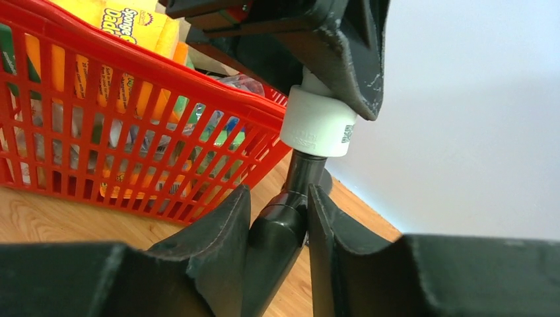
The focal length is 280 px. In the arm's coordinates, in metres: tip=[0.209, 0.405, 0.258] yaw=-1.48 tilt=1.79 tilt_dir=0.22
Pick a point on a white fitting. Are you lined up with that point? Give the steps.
White fitting: pixel (319, 118)
Spot straight below the gripper: (265, 191)
Gap right in the picture ≈ 0.004 m
Gap up in the picture ≈ 0.008 m
Picture right, in the arm's axes = (cos(yaw), sin(yaw)) = (cos(-1.48), sin(-1.48)) = (0.091, -0.996)
Picture up, in the arm's axes = (-sin(yaw), cos(yaw)) = (0.996, 0.091)
Move = gap right × picture right + gap up × picture up = 0.004 × (0.091, -0.996) + 0.008 × (0.996, 0.091) = (0.008, -0.003) m
New position = tip + move = (0.209, 0.405) + (0.008, -0.003) = (0.217, 0.402) m
Length of the move = √(0.008² + (-0.003)²) = 0.009 m
Lined up (within 0.02 m)? 0.009 < 0.02, so yes
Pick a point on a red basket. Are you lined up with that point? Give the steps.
Red basket: pixel (185, 191)
Spot straight below the gripper: (265, 191)
Gap right in the picture ≈ -0.030 m
Gap up in the picture ≈ 0.140 m
Picture right, in the arm's axes = (cos(yaw), sin(yaw)) = (cos(-1.48), sin(-1.48)) = (0.091, -0.996)
Picture up, in the arm's axes = (-sin(yaw), cos(yaw)) = (0.996, 0.091)
Move = gap right × picture right + gap up × picture up = -0.030 × (0.091, -0.996) + 0.140 × (0.996, 0.091) = (0.137, 0.043) m
New position = tip + move = (0.209, 0.405) + (0.137, 0.043) = (0.346, 0.448) m
Length of the move = √(0.137² + 0.043²) = 0.144 m
Lined up (within 0.02 m)? 0.144 ≥ 0.02, so no
